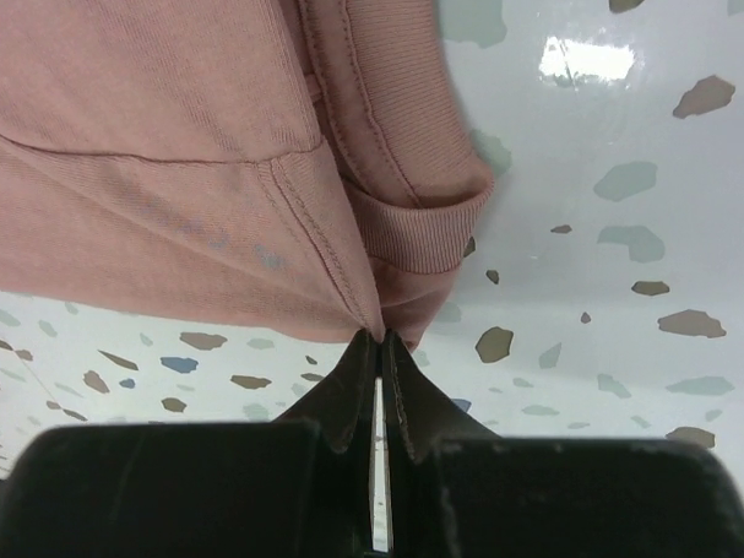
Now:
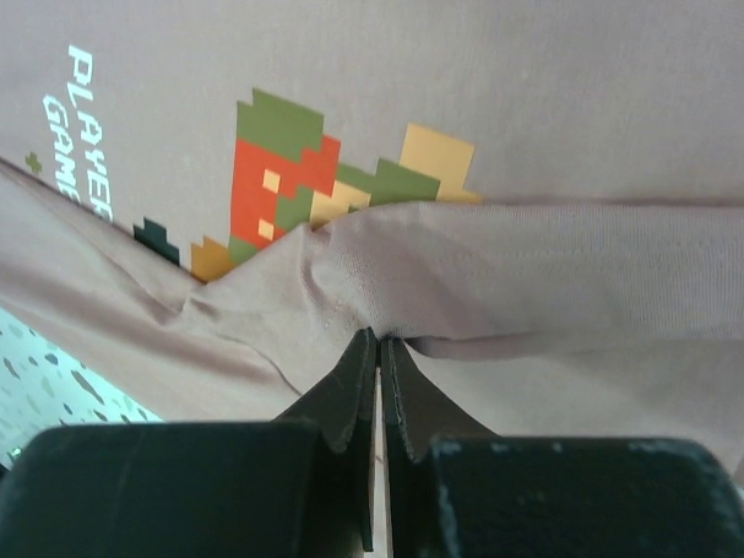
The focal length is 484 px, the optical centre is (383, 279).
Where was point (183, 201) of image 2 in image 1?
out of view
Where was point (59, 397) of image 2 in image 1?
out of view
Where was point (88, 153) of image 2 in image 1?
out of view
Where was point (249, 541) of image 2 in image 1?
on the gripper
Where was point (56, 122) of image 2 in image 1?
out of view
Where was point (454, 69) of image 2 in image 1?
out of view
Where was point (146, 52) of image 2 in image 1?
out of view
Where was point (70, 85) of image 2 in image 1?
out of view
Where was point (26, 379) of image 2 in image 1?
out of view
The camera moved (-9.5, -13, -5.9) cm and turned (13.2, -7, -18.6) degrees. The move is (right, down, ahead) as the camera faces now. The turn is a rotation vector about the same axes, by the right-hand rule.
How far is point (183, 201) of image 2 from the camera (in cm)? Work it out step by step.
In image 1: out of view, so can't triangulate
Estimated depth ≈ 20.1 cm
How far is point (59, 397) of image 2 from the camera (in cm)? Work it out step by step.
In image 1: out of view, so can't triangulate
Estimated depth ≈ 35.2 cm
